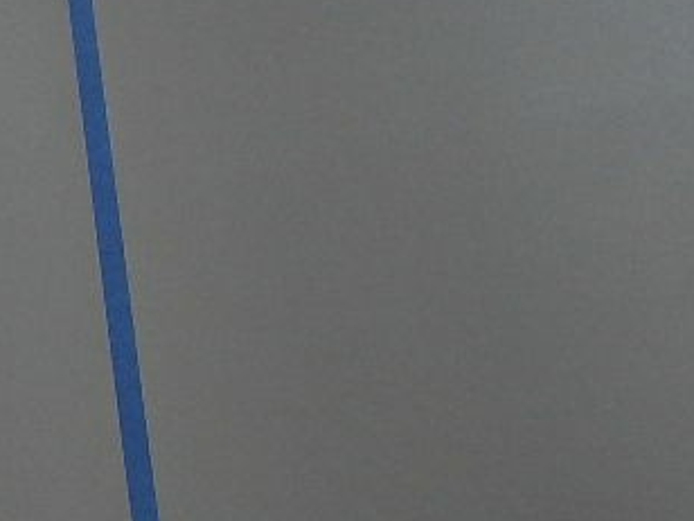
[request] Is the spot at pixel (395, 416) nearer than 0.23 metres to the camera or not? Write 1 for yes and 0 for no.
[reply] 0
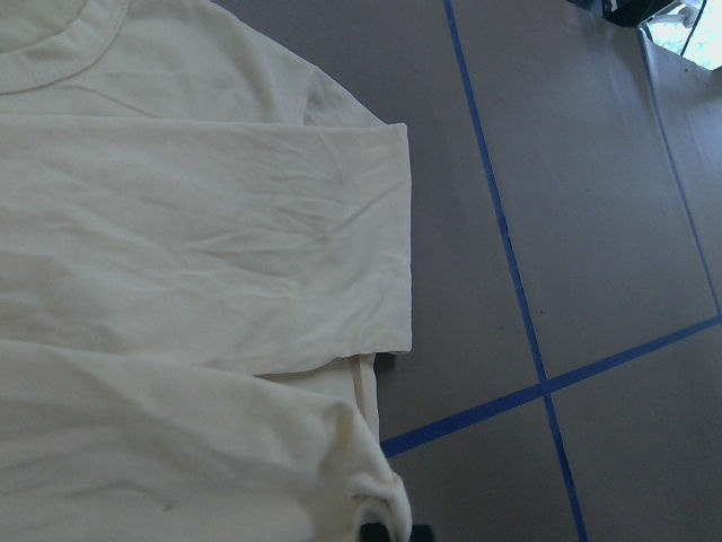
[request] Is the spot at pixel (202, 271) nearer than 0.6 metres to the camera or not? Write 1 for yes and 0 for no.
[reply] 1
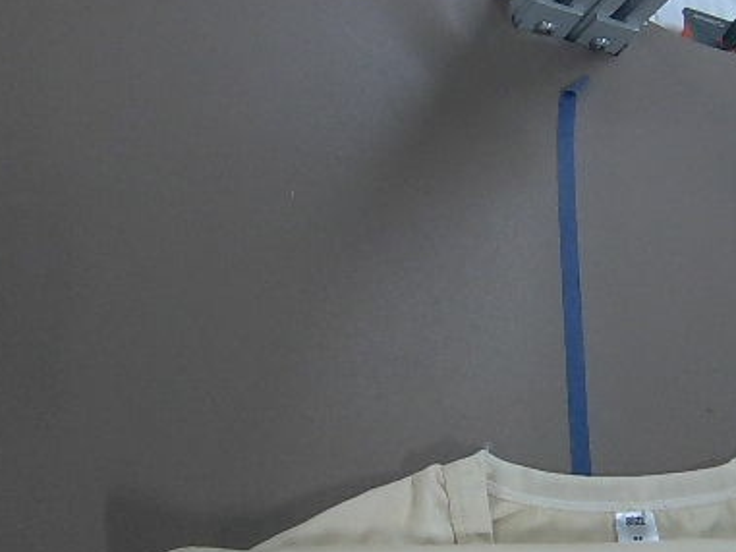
[request] Is the spot at pixel (198, 522) nearer than 0.2 metres to the camera or not? Write 1 for yes and 0 for no.
[reply] 0
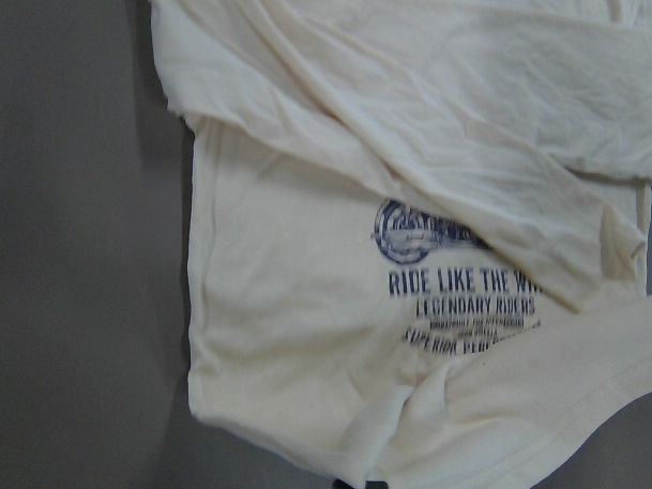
[request] Is the spot at pixel (272, 347) nearer than 0.6 metres to the camera or not? Write 1 for yes and 0 for no.
[reply] 1
